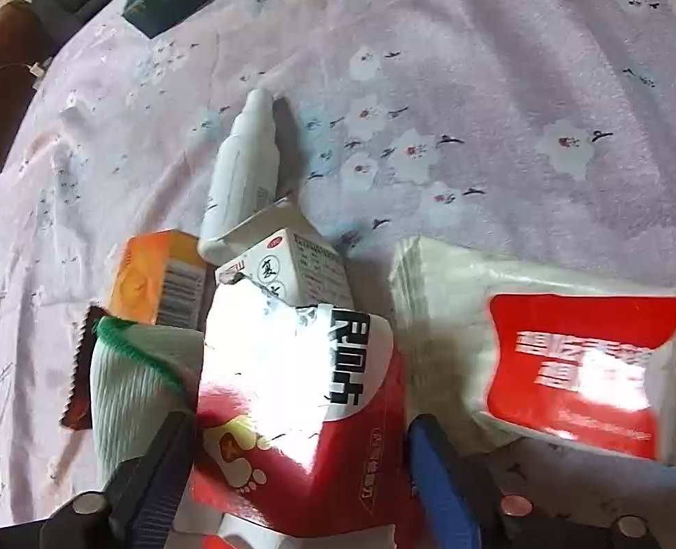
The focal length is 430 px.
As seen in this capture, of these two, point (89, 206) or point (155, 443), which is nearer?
point (155, 443)

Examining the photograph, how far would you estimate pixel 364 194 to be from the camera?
6.82 inches

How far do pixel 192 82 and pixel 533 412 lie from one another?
28.8 centimetres

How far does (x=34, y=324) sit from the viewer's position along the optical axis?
0.273 meters

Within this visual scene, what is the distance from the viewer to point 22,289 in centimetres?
30.1

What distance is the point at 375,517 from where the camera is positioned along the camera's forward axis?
99 mm

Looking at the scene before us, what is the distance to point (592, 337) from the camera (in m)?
0.089

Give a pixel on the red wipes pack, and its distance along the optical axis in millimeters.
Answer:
(583, 373), 90 millimeters

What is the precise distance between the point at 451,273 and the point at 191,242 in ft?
0.406

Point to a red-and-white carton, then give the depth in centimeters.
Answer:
(300, 448), 9.6 centimeters

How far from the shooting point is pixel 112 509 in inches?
2.62

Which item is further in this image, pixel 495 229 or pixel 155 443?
pixel 495 229

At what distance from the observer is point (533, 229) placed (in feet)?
0.451

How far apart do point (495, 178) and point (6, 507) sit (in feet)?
1.375

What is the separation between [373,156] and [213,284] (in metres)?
0.095

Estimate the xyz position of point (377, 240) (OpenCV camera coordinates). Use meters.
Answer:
(0.015, -0.013, 0.164)

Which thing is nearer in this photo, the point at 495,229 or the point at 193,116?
the point at 495,229

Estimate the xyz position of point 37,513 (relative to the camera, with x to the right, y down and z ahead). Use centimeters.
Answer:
(-21.2, 16.8, 20.8)

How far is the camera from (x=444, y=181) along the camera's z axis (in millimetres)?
159
